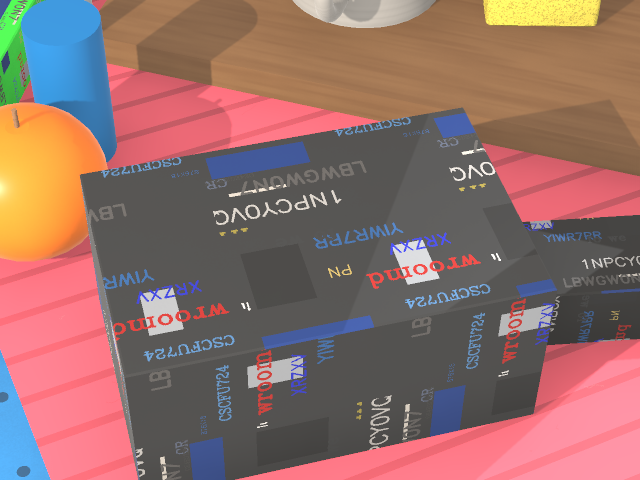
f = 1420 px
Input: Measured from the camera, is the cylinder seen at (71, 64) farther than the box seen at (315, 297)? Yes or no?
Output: Yes
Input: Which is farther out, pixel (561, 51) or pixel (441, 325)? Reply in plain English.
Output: Pixel (561, 51), by depth.
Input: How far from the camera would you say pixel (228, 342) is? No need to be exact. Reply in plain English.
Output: About 550 millimetres.
